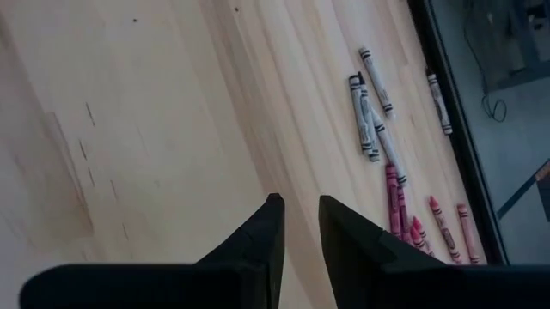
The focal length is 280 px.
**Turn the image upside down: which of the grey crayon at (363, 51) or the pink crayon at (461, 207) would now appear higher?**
The pink crayon.

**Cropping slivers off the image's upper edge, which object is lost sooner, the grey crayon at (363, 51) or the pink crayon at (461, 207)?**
The grey crayon.

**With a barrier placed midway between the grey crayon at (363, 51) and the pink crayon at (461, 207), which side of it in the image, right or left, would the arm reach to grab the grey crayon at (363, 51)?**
Left.

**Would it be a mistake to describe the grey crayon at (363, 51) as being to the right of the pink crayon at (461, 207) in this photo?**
Yes.

